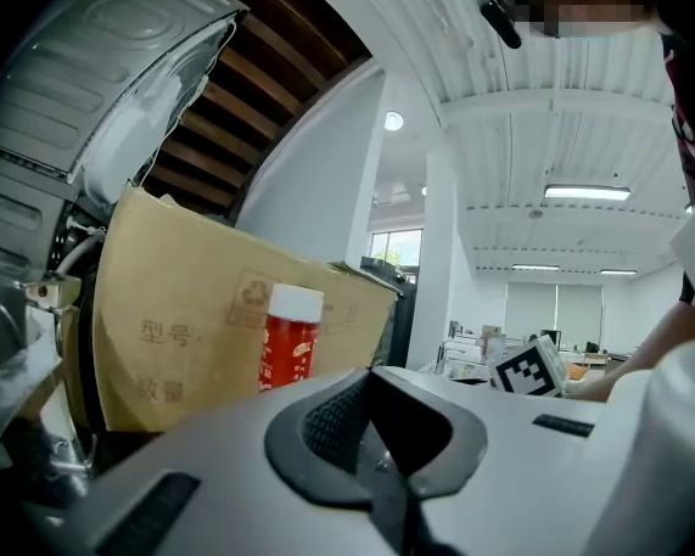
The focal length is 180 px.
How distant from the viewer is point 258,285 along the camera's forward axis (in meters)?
0.22

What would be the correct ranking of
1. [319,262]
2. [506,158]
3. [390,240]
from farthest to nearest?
[390,240], [506,158], [319,262]

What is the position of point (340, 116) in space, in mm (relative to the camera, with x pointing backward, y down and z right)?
(-1058, -1144, -73)

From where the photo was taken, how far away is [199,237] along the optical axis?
0.549 feet

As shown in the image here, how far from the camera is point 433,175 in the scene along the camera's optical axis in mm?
1454

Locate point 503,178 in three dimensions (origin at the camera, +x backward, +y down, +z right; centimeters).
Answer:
(-176.9, -134.7, 203.0)

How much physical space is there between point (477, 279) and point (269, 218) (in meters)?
6.44

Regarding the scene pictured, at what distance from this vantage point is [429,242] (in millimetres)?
1367

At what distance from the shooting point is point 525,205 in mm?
2041

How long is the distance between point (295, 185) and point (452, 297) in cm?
139.9

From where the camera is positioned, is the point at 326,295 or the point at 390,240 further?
the point at 390,240

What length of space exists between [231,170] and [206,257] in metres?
1.83

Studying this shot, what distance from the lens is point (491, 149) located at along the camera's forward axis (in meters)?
1.45

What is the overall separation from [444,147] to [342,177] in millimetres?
1374

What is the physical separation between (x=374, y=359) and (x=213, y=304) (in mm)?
977

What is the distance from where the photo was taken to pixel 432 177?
1.46 m

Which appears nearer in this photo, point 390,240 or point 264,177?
point 264,177

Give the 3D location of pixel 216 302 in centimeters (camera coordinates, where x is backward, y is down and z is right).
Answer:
(-18.7, 2.7, -15.0)

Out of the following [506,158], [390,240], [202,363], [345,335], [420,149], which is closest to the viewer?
[202,363]

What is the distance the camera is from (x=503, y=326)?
4502 mm

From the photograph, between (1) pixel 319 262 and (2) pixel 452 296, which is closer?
(1) pixel 319 262

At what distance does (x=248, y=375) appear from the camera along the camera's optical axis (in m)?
0.22

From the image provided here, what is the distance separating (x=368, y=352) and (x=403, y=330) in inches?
43.92
